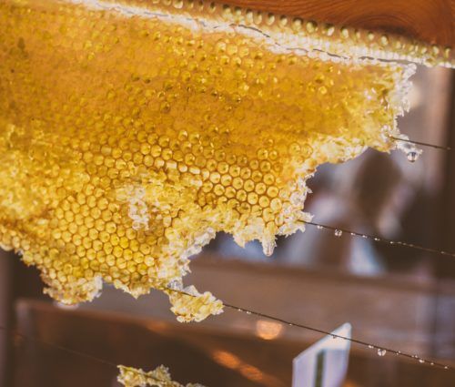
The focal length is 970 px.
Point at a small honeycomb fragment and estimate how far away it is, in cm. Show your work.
Pixel: (148, 378)
Endpoints: (118, 375), (203, 386)
Size in the image = sqrt((203 - 118)^2 + (386 - 375)^2) = 86 px
Physical size: about 4.3 cm
Distance = focal length * physical size / size in the image = 970 * 4.3 / 86 = 48.5 cm
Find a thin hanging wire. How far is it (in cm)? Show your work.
Pixel: (302, 326)
Endpoints: (166, 288), (452, 370)
Size in the image = sqrt((452 - 166)^2 + (370 - 288)^2) = 298 px
Physical size: about 13.3 cm
Distance = focal length * physical size / size in the image = 970 * 13.3 / 298 = 43.3 cm
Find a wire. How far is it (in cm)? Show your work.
Pixel: (421, 143)
Endpoints: (390, 137), (450, 149)
Size in the image = sqrt((450 - 390)^2 + (149 - 137)^2) = 61 px
Physical size: about 2.6 cm
Distance = focal length * physical size / size in the image = 970 * 2.6 / 61 = 41.3 cm
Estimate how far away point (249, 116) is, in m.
0.43
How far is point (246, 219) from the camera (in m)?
0.43
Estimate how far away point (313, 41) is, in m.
0.41
